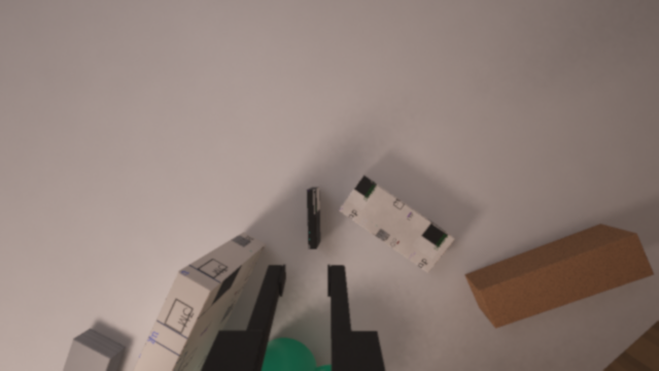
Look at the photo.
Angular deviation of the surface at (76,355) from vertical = 90°
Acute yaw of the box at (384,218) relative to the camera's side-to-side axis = 34°
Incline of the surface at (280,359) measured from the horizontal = 86°
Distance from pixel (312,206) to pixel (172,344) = 16 cm
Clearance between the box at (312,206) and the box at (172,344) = 6 cm
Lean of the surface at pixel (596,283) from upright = 90°
